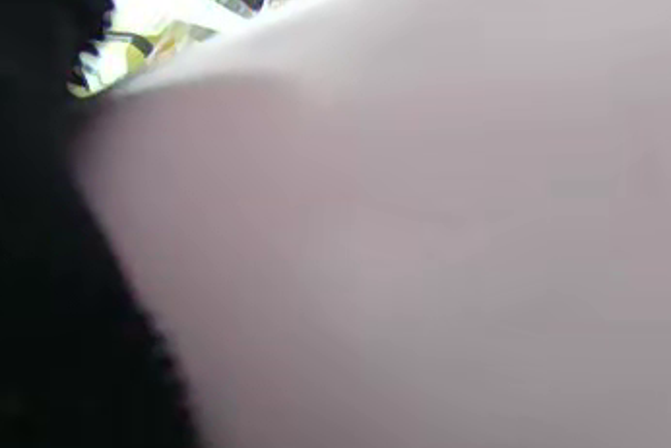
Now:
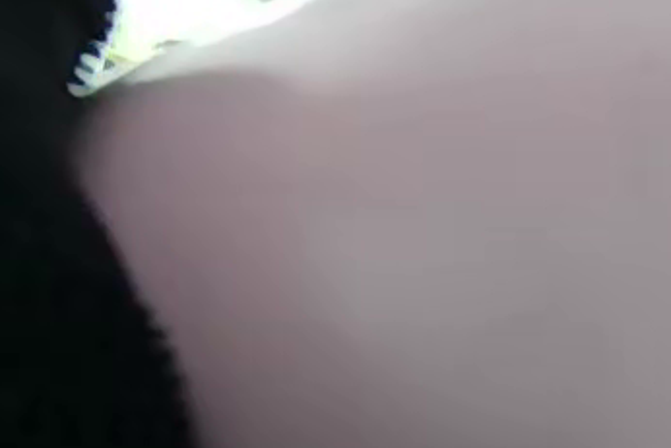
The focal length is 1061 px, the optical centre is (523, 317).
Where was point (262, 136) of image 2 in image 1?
moved
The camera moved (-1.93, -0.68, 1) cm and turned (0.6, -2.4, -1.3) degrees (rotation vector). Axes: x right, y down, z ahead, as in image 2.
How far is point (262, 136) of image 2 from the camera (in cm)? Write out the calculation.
In image 1: it moved, so can't triangulate
Depth ≈ 6.3 cm
